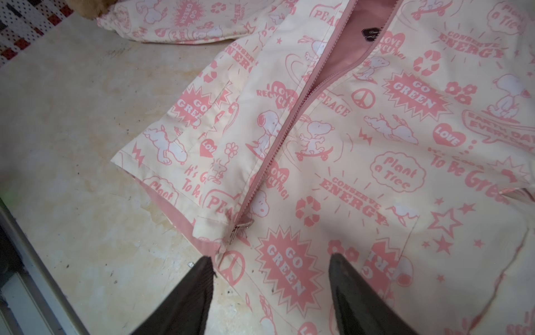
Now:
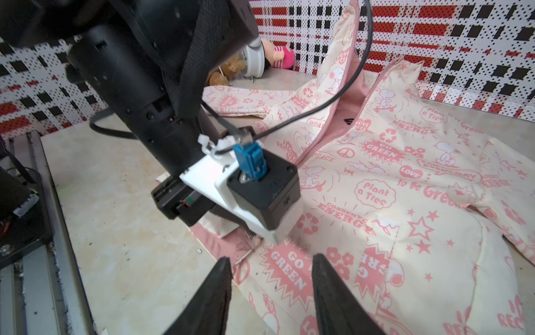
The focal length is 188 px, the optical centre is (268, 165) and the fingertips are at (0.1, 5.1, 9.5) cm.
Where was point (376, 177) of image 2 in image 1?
[402, 150]
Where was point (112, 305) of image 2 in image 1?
[115, 333]
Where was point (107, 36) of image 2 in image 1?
out of view
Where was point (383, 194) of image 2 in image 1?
[408, 175]
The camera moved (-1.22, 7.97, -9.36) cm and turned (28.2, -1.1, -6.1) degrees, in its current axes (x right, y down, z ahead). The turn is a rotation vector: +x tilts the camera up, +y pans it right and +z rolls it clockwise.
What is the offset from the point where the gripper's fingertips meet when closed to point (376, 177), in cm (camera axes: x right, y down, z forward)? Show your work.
In image 1: (402, 150)
Lens distortion: small
Without the rotation = (402, 150) rotated by (-28.2, 1.1, 6.1) degrees = (418, 265)
Parallax in y = 265 - 177 = 88 px
Pixels from centre = 265 - 165 = 100 px
Depth = (focal length · move down - pixels from centre · move ahead) / parallax = (188 · 7.97 - 100 · (-9.36)) / 88 = (1498.36 - (-936)) / 88 = 2434.36 / 88 = 27.7 cm
Right of the camera = (x - centre x) · depth / focal length = (376 - 268) · 27.7 / 188 = 15.9 cm
Down from the camera = (y - centre y) · depth / focal length = (177 - 165) · 27.7 / 188 = 1.8 cm
From the fingertips = (right, down, depth) - fingertips = (15.9, 1.8, 27.7) - (0.1, 5.1, 9.5) = (15.8, -3.3, 18.2) cm
Would the fingertips close on that exact spot? no
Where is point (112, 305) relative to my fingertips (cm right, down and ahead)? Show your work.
In image 1: (115, 333)
Lens distortion: small
Without the rotation = (115, 333) rotated by (-28.2, 1.1, 6.1) degrees = (-77, 610)
Parallax in y = 610 - 305 = 305 px
Pixels from centre = 610 - 165 = 445 px
Depth = (focal length · move down - pixels from centre · move ahead) / parallax = (188 · 7.97 - 445 · (-9.36)) / 305 = (1498.36 - (-4165.2)) / 305 = 5663.56 / 305 = 18.6 cm
Right of the camera ≈ -15.6 cm
Down from the camera ≈ 13.0 cm
From the fingertips = (right, down, depth) - fingertips = (-15.6, 13.0, 18.6) - (0.1, 5.1, 9.5) = (-15.7, 7.9, 9.1) cm
Would the fingertips close on that exact spot? no
